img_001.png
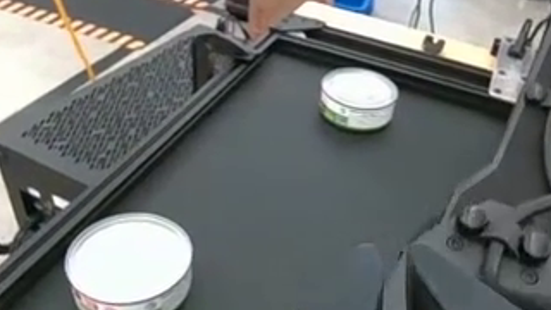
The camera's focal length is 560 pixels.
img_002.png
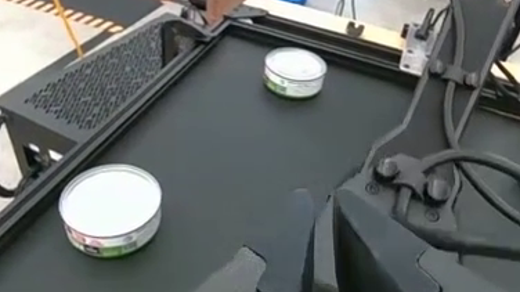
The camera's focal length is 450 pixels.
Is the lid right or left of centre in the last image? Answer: Left
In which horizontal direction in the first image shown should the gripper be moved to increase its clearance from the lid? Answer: Right
